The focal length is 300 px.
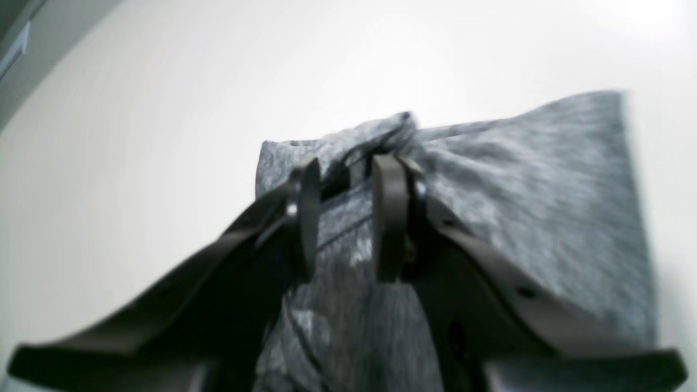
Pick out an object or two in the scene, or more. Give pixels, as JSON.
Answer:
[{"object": "T-shirt", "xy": [523, 180]}]

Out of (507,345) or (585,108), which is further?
(585,108)

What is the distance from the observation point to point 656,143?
134mm

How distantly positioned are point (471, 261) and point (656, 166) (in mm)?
133

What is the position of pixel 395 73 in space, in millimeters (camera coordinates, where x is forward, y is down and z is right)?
(191, -81, 27)

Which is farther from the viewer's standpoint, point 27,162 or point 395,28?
point 27,162

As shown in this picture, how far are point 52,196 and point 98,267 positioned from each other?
0.127 meters

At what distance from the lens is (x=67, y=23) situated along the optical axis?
36.6 centimetres

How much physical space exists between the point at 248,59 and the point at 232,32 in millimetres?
35

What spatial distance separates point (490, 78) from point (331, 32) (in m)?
0.116

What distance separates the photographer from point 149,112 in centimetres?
28.7

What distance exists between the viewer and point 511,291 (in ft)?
0.196

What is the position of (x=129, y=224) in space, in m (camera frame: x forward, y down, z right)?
(0.285, 0.025, -0.218)

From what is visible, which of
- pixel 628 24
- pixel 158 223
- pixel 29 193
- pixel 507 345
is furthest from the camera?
pixel 29 193

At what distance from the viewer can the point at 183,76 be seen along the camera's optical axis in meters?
0.272

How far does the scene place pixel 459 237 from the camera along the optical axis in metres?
0.077

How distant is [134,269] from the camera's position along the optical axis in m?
0.277

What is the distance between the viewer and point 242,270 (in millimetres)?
73
